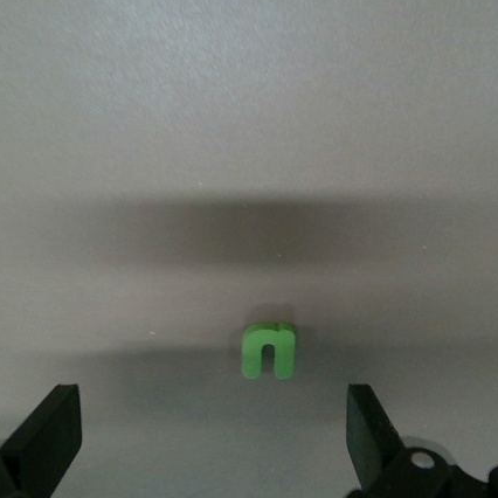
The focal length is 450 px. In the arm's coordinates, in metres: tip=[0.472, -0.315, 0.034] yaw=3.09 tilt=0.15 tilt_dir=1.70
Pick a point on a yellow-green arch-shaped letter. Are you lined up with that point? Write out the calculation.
Yellow-green arch-shaped letter: pixel (261, 334)
Spot straight below the gripper: (217, 338)
Error right in the picture ≈ 0.019 m
Error up in the picture ≈ 0.005 m
Picture right, in the arm's axes = (cos(yaw), sin(yaw)) = (cos(3.09), sin(3.09)) = (-0.999, 0.052)
Picture up, in the arm's axes = (-sin(yaw), cos(yaw)) = (-0.052, -0.999)
Move = error right × picture right + error up × picture up = 0.019 × (-0.999, 0.052) + 0.005 × (-0.052, -0.999) = (-0.019, -0.004) m
New position = tip + move = (0.472, -0.315) + (-0.019, -0.004) = (0.453, -0.319) m
Distance to move = √((-0.019)² + (-0.004)²) = 0.019 m
Lined up (within 0.02 m)? 0.019 < 0.02, so yes
